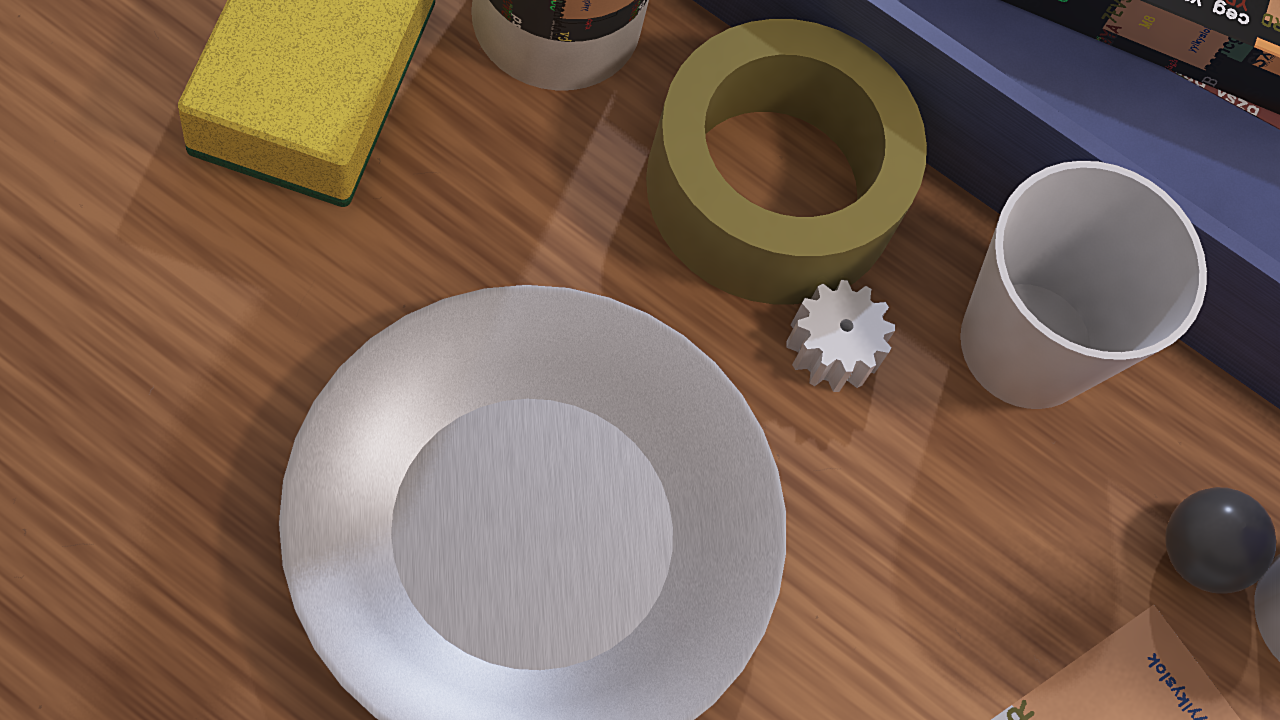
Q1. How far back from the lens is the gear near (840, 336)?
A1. 29.6 in

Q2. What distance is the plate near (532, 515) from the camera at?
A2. 28.6 in

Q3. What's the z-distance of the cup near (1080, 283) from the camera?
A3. 30.8 in

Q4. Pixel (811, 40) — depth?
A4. 30.5 in

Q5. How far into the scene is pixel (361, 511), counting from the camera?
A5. 28.0 in

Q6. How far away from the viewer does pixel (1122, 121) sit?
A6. 32.8 in

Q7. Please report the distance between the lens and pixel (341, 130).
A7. 29.0 in

